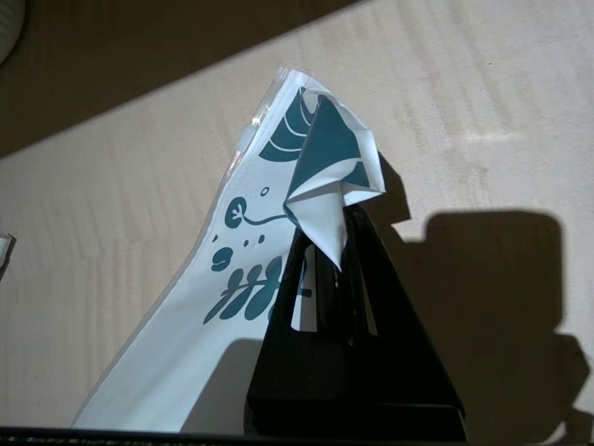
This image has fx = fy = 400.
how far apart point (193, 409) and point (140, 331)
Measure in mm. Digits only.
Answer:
53
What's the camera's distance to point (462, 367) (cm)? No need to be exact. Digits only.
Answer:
16
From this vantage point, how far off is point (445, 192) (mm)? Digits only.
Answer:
170
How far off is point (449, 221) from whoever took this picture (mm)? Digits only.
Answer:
168
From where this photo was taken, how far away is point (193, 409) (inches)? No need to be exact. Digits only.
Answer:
8
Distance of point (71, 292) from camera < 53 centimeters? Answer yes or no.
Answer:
yes
